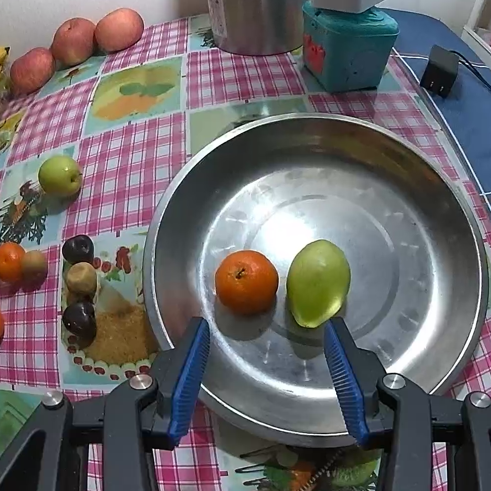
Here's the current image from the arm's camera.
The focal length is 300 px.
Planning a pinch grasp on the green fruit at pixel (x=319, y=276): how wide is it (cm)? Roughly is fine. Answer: 4
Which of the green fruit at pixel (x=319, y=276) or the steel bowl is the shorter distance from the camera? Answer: green fruit
